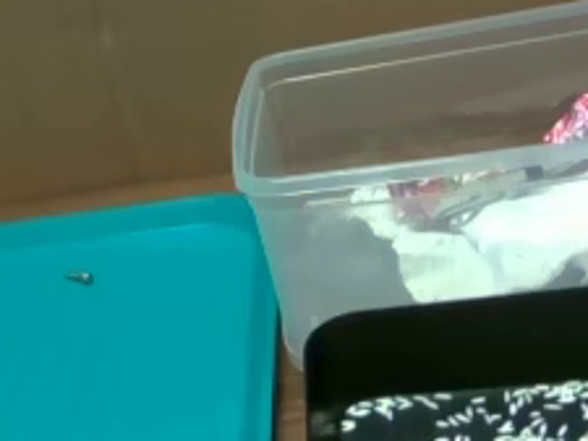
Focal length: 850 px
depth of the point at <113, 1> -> Maybe 58.4cm.
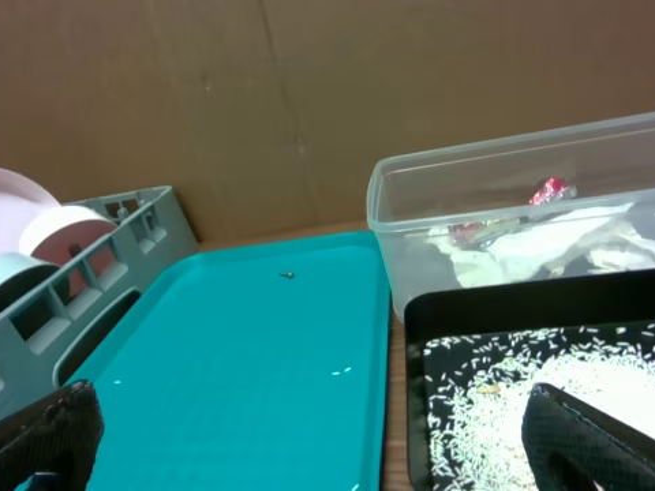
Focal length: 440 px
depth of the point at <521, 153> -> Maybe 47.9cm.
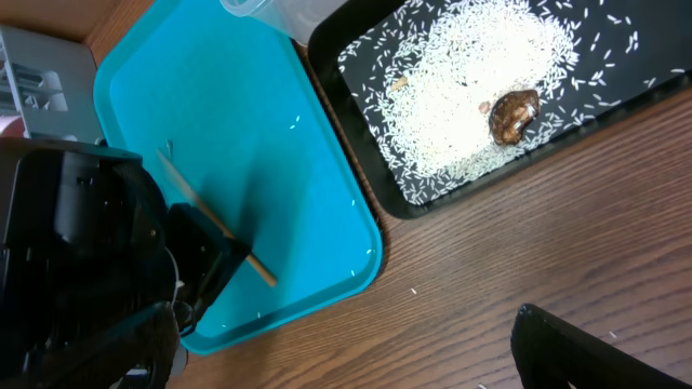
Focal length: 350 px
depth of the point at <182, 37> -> Maybe 43.0cm.
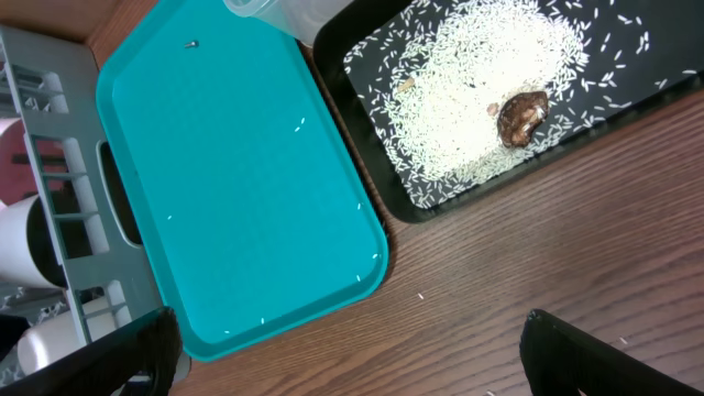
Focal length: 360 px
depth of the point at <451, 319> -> Maybe 30.4cm.
